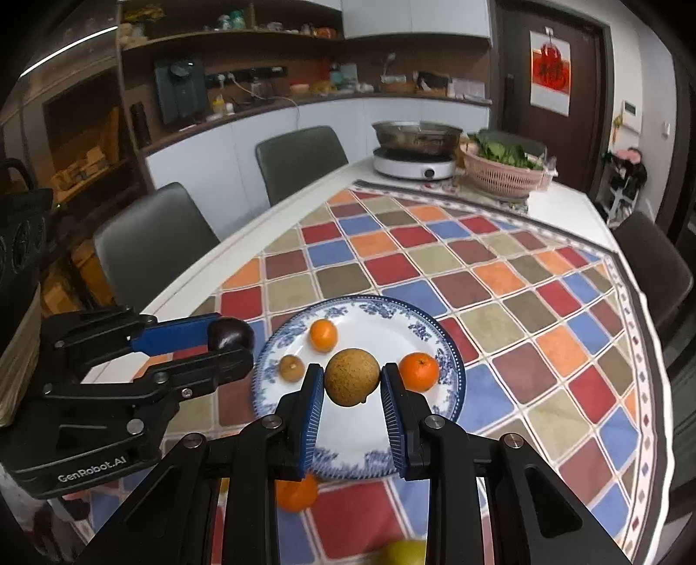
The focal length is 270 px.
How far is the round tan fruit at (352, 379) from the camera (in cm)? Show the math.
Real span ~ 2.6 cm
Edges: (352, 348), (352, 406)
Span in the image = 406 - 348 = 58 px
Depth = focal length * real span / span in the image = 270 * 2.6 / 58 = 12.1 cm
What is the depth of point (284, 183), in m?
0.787
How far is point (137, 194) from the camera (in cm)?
77.6
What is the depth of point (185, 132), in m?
0.692
